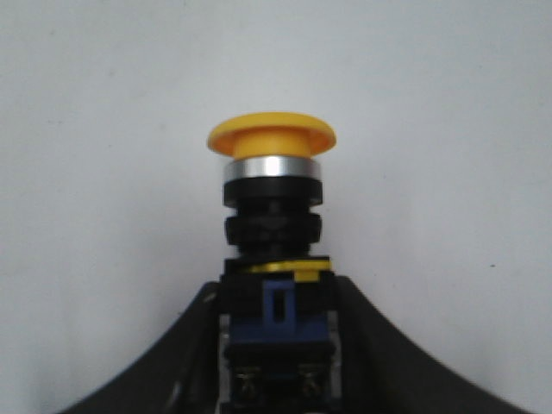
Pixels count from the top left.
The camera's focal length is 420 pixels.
1. In the actual world, pixel x=400, y=352 is how far from pixel x=295, y=97?
10.0 centimetres
2. Which is nearer in depth, pixel x=272, y=148 or pixel x=201, y=254?
pixel x=272, y=148
3. Estimate the real-world distance between pixel x=272, y=148 and pixel x=174, y=191.
5.2 centimetres
